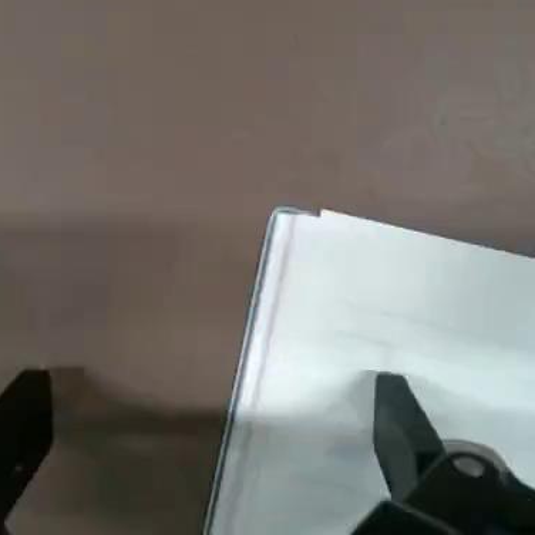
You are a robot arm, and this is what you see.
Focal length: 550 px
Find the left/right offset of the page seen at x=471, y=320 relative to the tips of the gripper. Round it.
I'd say 7 centimetres to the right.
